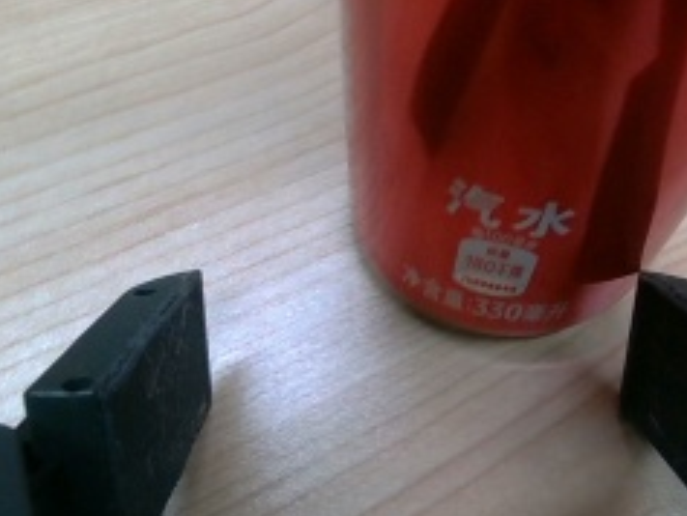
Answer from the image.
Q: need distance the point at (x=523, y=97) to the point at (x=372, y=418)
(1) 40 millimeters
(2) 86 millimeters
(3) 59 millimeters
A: 3
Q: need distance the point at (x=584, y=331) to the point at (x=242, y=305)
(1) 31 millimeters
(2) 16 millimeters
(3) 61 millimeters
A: 3
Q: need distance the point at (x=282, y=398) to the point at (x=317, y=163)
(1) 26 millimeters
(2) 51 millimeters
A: 2
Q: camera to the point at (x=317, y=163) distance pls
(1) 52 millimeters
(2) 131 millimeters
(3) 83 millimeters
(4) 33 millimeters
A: 2
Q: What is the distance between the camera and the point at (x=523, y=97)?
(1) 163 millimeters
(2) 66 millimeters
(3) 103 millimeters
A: 2
